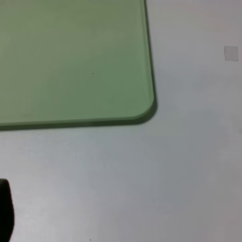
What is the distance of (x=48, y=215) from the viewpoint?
0.35m

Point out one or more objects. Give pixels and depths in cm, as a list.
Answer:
- tray (58, 60): 47.7 cm

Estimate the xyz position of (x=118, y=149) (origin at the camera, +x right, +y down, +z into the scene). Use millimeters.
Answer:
(-3, 37, 396)

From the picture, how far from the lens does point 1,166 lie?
392 millimetres

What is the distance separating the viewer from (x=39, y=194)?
366 mm

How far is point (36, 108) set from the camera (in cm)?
43.4

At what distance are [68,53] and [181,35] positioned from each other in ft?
0.61

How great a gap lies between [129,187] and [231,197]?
116mm

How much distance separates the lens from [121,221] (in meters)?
0.34

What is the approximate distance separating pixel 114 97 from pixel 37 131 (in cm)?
11.8

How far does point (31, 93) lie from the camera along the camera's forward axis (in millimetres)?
448

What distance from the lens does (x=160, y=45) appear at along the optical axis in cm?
49.3

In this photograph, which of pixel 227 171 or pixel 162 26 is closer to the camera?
pixel 227 171

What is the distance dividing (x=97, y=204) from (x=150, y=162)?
0.08m

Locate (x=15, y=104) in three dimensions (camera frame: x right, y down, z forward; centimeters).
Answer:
(-15.1, -2.4, 44.0)

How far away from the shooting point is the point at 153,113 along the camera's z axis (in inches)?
16.72

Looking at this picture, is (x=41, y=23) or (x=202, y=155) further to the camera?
(x=41, y=23)
